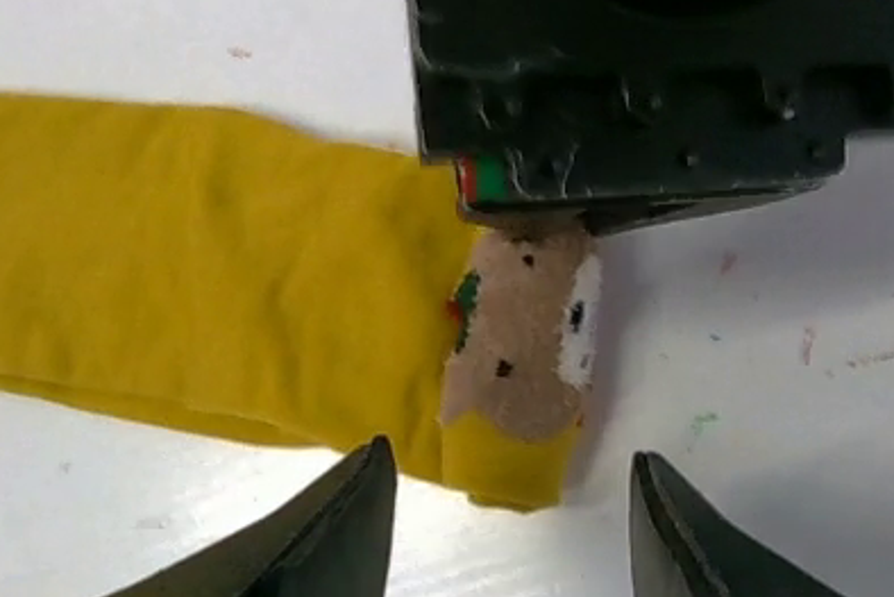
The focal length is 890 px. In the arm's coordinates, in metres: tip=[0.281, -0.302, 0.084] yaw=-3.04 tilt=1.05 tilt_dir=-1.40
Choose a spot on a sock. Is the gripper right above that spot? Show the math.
Sock: pixel (214, 271)
Spot straight below the gripper: (550, 478)
Gap right in the picture ≈ -0.092 m
Gap up in the picture ≈ 0.054 m
Picture right, in the arm's axes = (cos(yaw), sin(yaw)) = (cos(-3.04), sin(-3.04)) = (-0.995, -0.101)
Picture up, in the arm's axes = (-sin(yaw), cos(yaw)) = (0.101, -0.995)
Move = gap right × picture right + gap up × picture up = -0.092 × (-0.995, -0.101) + 0.054 × (0.101, -0.995) = (0.097, -0.044) m
Goal = tip + move = (0.281, -0.302) + (0.097, -0.044) = (0.378, -0.346) m
Distance to move = √(0.097² + (-0.044)²) = 0.107 m
Lined up (within 0.02 m)? 0.107 ≥ 0.02, so no
